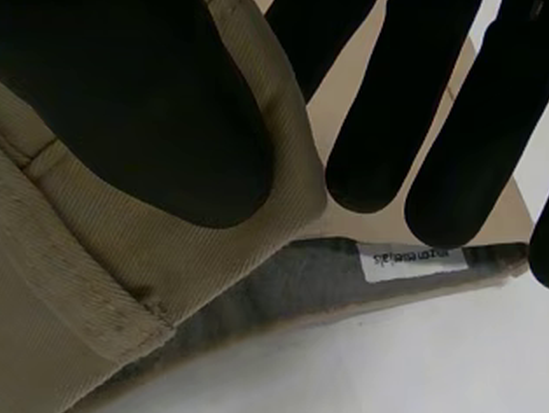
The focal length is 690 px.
<question>Which of these two is further from the camera: pixel (455,189), pixel (410,333)?</question>
<answer>Pixel (410,333)</answer>
<question>Report the depth value at pixel (285,301). Answer in cm.</question>
<answer>About 23.9 centimetres</answer>
<question>the depth at pixel (53,158)? Answer in cm.</question>
<answer>About 13.3 centimetres</answer>
<question>the camera and pixel (140,391) more than 26 centimetres apart?</question>
<answer>No</answer>
<question>Give me the range from the camera to pixel (165,396). Answer in cm.</question>
<answer>About 20.1 centimetres</answer>
<question>What distance is pixel (212,370) from the camera at? Answer in cm.</question>
<answer>About 21.4 centimetres</answer>
<question>How far would I have to move to get from pixel (140,391) to pixel (455,189) in a straight line? Answer in cm.</question>
<answer>About 11.4 centimetres</answer>
<question>What's the as-the-crow-flies distance from pixel (212,370) to pixel (285,301)? Answer in cm.</question>
<answer>About 3.9 centimetres</answer>
